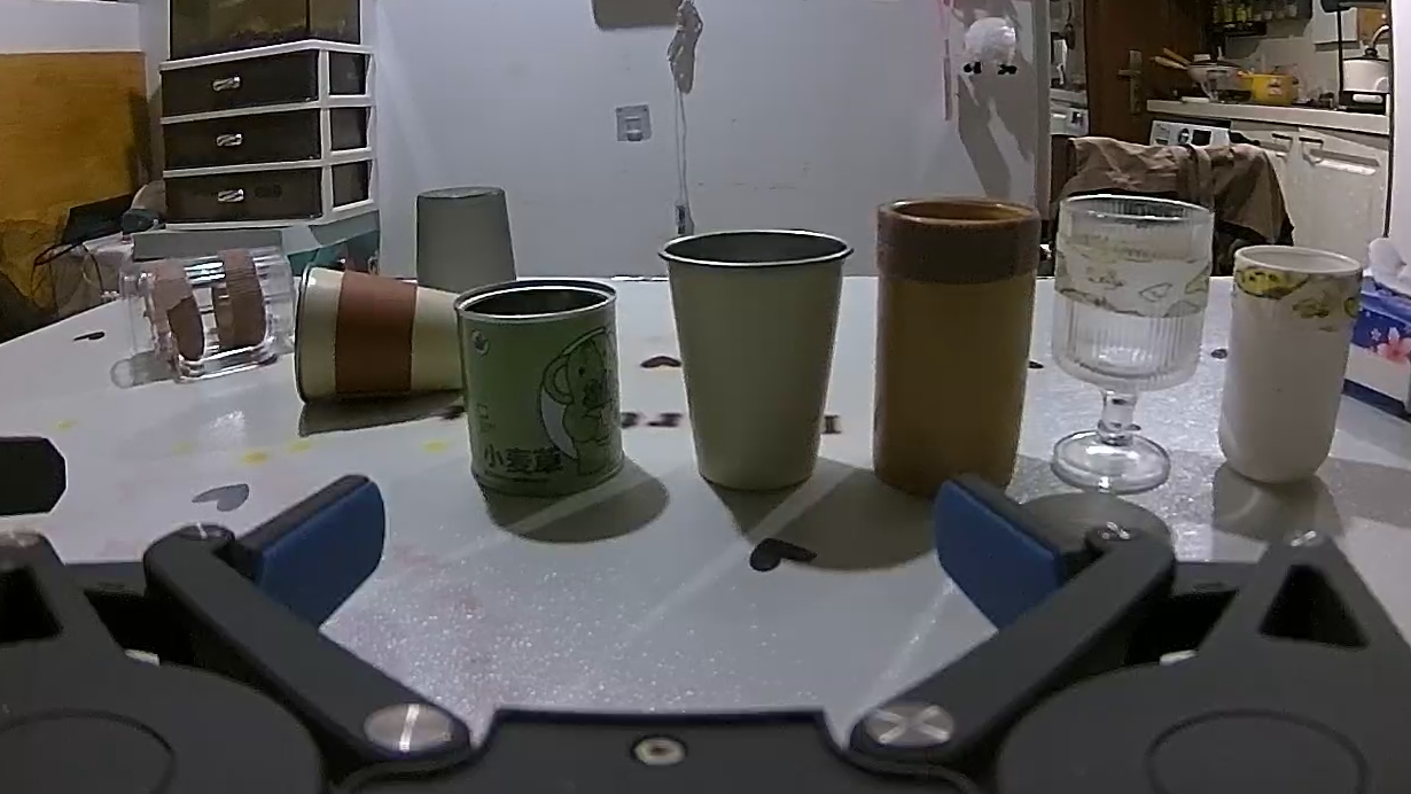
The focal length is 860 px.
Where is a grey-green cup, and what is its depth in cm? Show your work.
Location: (536, 342)
Edges: (465, 392), (617, 384)
Size in the image = sqrt((617 - 465)^2 + (392 - 384)^2) = 152 px
Actual size: about 6.8 cm
Depth = focal length * actual size / size in the image = 860 * 6.8 / 152 = 38.5 cm
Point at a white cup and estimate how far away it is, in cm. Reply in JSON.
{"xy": [1294, 295], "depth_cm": 28.7}
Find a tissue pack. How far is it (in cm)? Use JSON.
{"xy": [1390, 357], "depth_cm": 35.7}
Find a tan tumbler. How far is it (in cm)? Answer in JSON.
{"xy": [957, 264], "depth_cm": 32.5}
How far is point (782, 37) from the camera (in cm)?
132.1
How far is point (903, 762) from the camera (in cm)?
5.3
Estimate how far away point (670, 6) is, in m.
1.338
